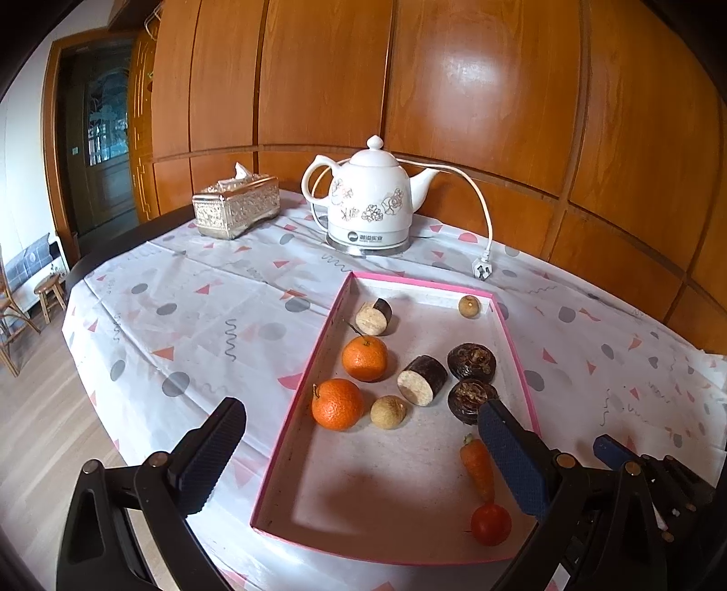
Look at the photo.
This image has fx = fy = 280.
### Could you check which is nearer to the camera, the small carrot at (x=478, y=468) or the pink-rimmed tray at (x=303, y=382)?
the small carrot

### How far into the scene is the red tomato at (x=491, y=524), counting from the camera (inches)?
About 4.9 inches.

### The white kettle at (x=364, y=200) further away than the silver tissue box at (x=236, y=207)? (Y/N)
N

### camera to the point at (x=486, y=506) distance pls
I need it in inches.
Maybe 5.6 inches.

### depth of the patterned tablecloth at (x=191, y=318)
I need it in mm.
I'd estimate 297 millimeters.

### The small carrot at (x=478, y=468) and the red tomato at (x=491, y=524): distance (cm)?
Looks like 4.5 centimeters.

